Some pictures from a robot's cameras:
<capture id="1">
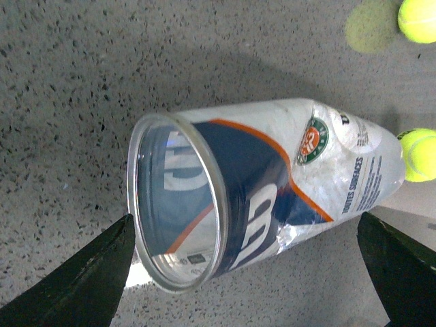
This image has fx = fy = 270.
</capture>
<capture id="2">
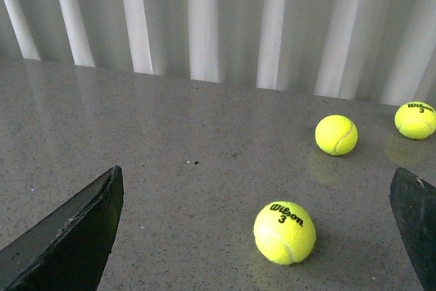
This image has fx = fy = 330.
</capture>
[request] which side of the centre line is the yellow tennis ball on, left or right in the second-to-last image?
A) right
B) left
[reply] A
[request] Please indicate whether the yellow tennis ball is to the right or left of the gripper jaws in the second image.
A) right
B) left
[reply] A
